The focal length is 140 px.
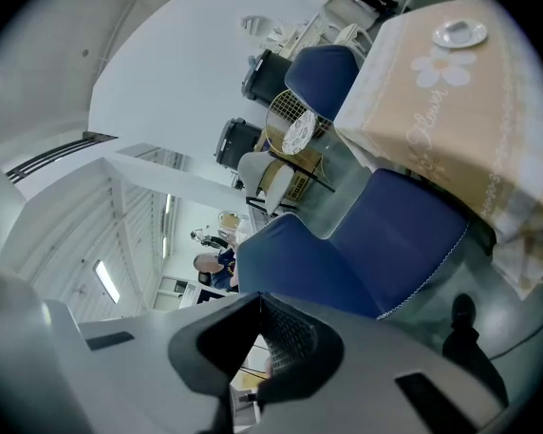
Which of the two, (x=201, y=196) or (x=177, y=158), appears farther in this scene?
(x=177, y=158)

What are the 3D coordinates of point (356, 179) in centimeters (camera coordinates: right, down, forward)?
(65.4, -29.4, 101.1)

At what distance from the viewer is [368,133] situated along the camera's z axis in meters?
0.309

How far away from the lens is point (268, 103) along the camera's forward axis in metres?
1.367

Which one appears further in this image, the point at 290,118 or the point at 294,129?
the point at 290,118

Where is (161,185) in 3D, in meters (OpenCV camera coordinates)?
(-1.207, -0.360, 1.327)

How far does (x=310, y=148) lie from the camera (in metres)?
1.374

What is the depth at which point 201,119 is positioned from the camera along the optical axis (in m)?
1.735

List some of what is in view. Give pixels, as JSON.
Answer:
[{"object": "chair", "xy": [408, 235]}, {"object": "table", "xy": [446, 102]}]

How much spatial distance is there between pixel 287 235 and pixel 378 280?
32.5 centimetres

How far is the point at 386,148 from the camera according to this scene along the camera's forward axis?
0.313 m

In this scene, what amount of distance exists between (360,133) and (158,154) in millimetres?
3800

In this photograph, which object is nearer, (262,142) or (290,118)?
(262,142)

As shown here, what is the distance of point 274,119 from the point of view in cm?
167.3

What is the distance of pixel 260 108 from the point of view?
1.806 metres

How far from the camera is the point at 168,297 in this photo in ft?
11.521

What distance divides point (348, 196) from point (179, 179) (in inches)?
65.98

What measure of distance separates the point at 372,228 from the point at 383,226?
0.041 meters
